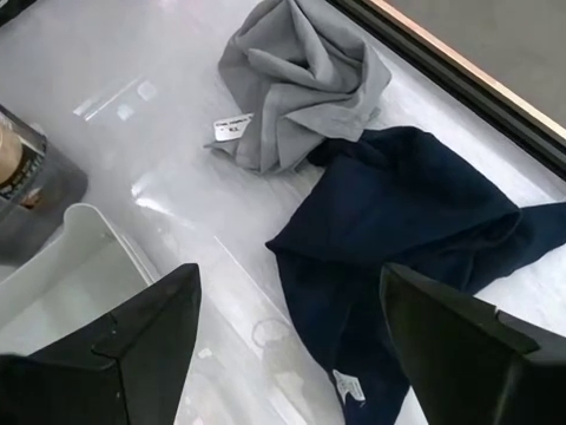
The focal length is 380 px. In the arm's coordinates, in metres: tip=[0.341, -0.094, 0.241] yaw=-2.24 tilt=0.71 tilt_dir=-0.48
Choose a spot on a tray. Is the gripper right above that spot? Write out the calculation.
Tray: pixel (51, 289)
Where the gripper would land: (314, 324)
Gap right in the picture: about -0.259 m
Gap up in the picture: about 0.036 m
Picture right, in the arm's axes = (cos(yaw), sin(yaw)) = (cos(-2.24), sin(-2.24)) = (-0.620, -0.784)
Picture up, in the arm's axes = (-sin(yaw), cos(yaw)) = (0.784, -0.620)
Move = gap right * picture right + gap up * picture up = -0.259 * (-0.620, -0.784) + 0.036 * (0.784, -0.620) = (0.189, 0.181) m
Goal = tip + move = (0.341, -0.094) + (0.189, 0.181) = (0.530, 0.087) m
Length of the move = sqrt(0.189^2 + 0.181^2) = 0.262 m
Lined up (within 0.02 m)? 0.262 >= 0.02, so no
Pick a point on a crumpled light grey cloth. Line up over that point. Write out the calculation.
Crumpled light grey cloth: pixel (298, 76)
Where the gripper would land: (314, 324)
Gap right in the picture: about -0.002 m
Gap up in the picture: about 0.212 m
Picture right, in the arm's axes = (cos(yaw), sin(yaw)) = (cos(-2.24), sin(-2.24)) = (-0.620, -0.784)
Picture up, in the arm's axes = (-sin(yaw), cos(yaw)) = (0.784, -0.620)
Move = gap right * picture right + gap up * picture up = -0.002 * (-0.620, -0.784) + 0.212 * (0.784, -0.620) = (0.167, -0.130) m
Goal = tip + move = (0.341, -0.094) + (0.167, -0.130) = (0.508, -0.224) m
Length of the move = sqrt(0.167^2 + (-0.130)^2) = 0.212 m
Lined up to begin with (within 0.02 m)? 0.212 >= 0.02, so no
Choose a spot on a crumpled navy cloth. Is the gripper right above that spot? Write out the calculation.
Crumpled navy cloth: pixel (428, 237)
Where the gripper would land: (314, 324)
Gap right in the picture: about 0.090 m
Gap up in the picture: about 0.060 m
Picture right, in the arm's axes = (cos(yaw), sin(yaw)) = (cos(-2.24), sin(-2.24)) = (-0.620, -0.784)
Picture up, in the arm's axes = (-sin(yaw), cos(yaw)) = (0.784, -0.620)
Move = gap right * picture right + gap up * picture up = 0.090 * (-0.620, -0.784) + 0.060 * (0.784, -0.620) = (-0.009, -0.108) m
Goal = tip + move = (0.341, -0.094) + (-0.009, -0.108) = (0.332, -0.202) m
Length of the move = sqrt((-0.009)^2 + (-0.108)^2) = 0.108 m
Lined up (within 0.02 m)? 0.108 >= 0.02, so no
